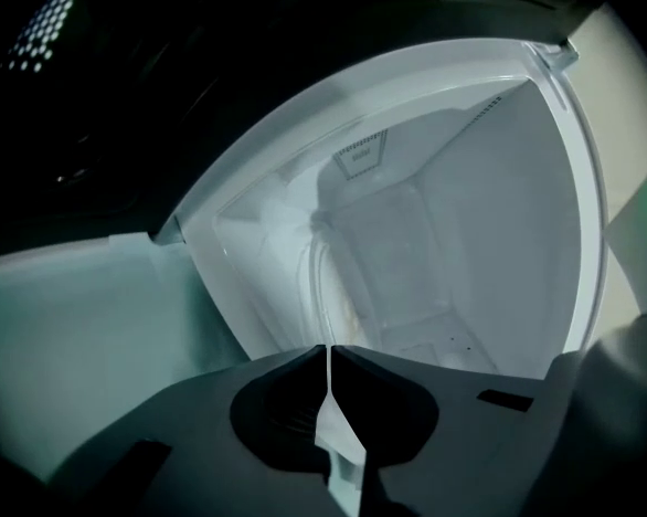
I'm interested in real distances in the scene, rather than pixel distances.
From the point at column 234, row 248, how far is the point at column 403, row 314? Use a full sentence.
Answer: The actual distance between the point at column 234, row 248 and the point at column 403, row 314 is close to 351mm.
Compare the depth of the point at column 234, row 248 and the point at column 261, row 160; which is closer to the camera? Use a full sentence.
Answer: Of the point at column 234, row 248 and the point at column 261, row 160, the shallower in depth is the point at column 261, row 160.
How far off is the point at column 261, row 160 from the point at column 373, row 222? Use a full sentence.
Answer: The estimated distance from the point at column 261, row 160 to the point at column 373, row 222 is 269mm.
